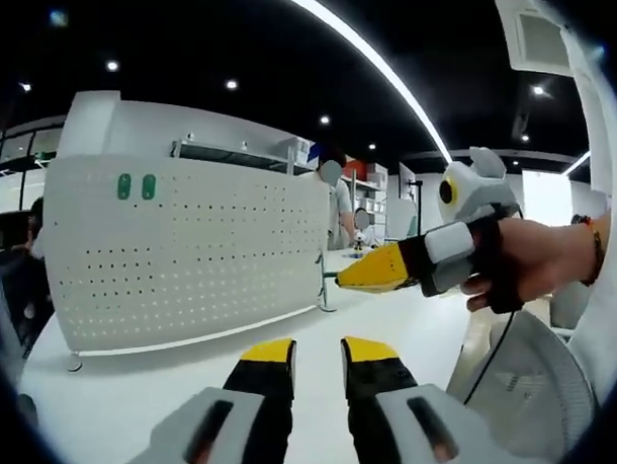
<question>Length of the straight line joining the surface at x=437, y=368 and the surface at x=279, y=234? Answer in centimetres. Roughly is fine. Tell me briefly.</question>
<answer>46 centimetres</answer>
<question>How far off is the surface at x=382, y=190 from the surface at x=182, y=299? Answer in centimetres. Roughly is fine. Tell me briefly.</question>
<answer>Somewhere around 505 centimetres.</answer>
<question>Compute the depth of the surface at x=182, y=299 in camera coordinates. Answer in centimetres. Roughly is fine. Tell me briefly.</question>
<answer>Somewhere near 35 centimetres.</answer>
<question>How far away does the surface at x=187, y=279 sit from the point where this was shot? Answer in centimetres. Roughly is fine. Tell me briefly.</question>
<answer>Roughly 36 centimetres from the viewpoint.</answer>
